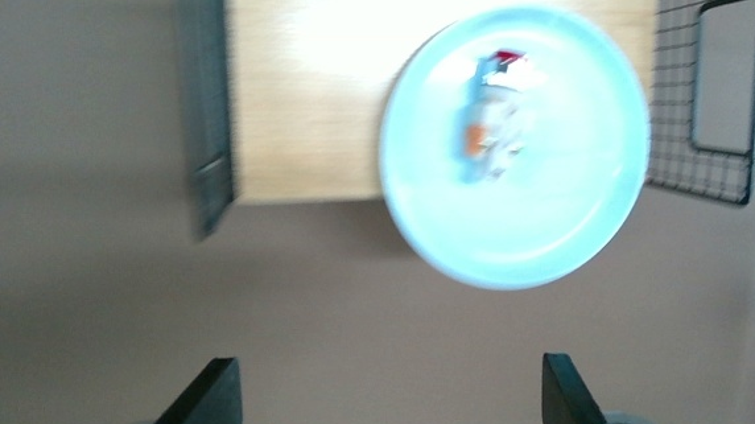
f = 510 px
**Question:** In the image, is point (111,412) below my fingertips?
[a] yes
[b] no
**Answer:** [a] yes

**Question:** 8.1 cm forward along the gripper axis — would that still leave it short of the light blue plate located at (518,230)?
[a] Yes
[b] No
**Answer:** [a] Yes

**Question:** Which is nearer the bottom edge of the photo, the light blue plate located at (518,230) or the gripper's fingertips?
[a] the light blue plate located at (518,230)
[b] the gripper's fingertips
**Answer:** [b] the gripper's fingertips

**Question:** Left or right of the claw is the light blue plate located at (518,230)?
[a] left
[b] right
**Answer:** [b] right

